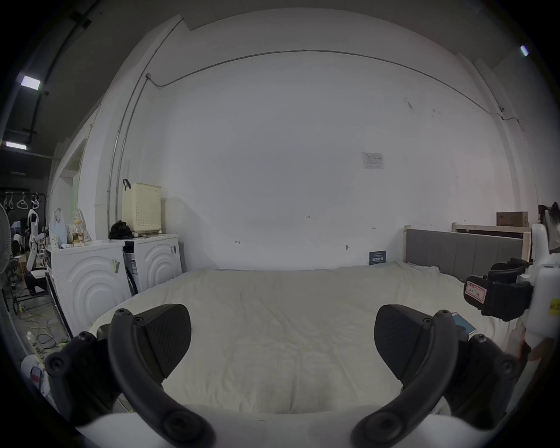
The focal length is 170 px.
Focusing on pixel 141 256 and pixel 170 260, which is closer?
pixel 141 256

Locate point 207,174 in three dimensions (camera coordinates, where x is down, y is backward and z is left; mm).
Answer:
(-503, -1527, 737)

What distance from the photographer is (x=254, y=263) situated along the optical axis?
4.833ft

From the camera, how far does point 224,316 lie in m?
0.653

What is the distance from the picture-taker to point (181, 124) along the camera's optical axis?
5.136 feet

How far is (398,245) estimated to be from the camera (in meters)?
1.311

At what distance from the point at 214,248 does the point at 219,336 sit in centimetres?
110.9

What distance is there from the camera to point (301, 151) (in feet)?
4.656

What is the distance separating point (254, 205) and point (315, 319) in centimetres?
110.1

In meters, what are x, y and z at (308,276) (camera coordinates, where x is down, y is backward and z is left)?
(0.389, -1.177, -0.207)

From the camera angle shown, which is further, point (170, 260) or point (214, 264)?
point (214, 264)

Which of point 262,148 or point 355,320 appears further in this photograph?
point 262,148

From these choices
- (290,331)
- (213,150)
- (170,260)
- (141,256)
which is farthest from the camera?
(213,150)

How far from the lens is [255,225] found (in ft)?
4.831

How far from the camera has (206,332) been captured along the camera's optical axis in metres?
0.521

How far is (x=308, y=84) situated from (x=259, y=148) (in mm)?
982

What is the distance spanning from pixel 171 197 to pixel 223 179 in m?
0.684

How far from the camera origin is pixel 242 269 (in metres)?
1.486

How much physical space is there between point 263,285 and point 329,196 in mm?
914

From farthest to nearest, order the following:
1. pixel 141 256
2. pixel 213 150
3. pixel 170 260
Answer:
pixel 213 150 > pixel 170 260 > pixel 141 256

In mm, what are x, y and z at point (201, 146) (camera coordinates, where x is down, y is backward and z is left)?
(-836, -1535, 855)

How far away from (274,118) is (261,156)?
1.444 ft

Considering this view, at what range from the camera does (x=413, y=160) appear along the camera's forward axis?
1.278m
